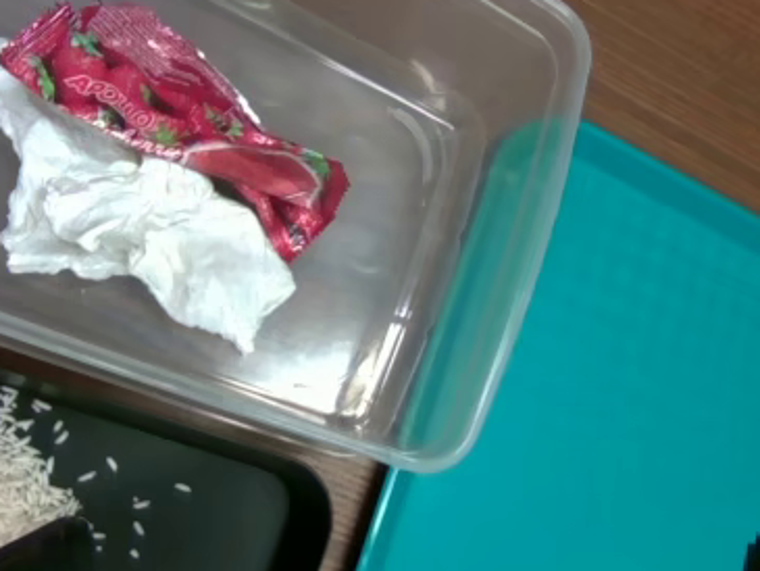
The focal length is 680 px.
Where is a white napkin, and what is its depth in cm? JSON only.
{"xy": [119, 213], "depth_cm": 25.7}
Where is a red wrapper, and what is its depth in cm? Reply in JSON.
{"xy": [96, 57], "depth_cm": 25.1}
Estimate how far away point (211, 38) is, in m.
0.311
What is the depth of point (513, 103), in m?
0.306
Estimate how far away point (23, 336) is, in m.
0.195
